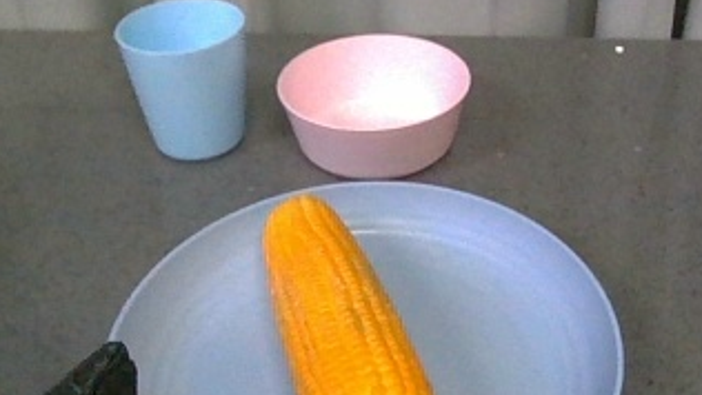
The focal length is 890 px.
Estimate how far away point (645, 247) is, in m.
0.489
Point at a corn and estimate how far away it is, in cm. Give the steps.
Location: (358, 371)
Edges: (287, 355), (396, 312)
Size in the image = sqrt((396 - 287)^2 + (355 - 312)^2) = 117 px
Real size: about 4.9 cm
Depth = focal length * real size / size in the image = 890 * 4.9 / 117 = 37.3 cm
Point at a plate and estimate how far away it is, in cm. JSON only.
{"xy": [509, 322], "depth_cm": 42.8}
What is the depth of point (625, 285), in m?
0.462
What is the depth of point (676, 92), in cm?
63.5
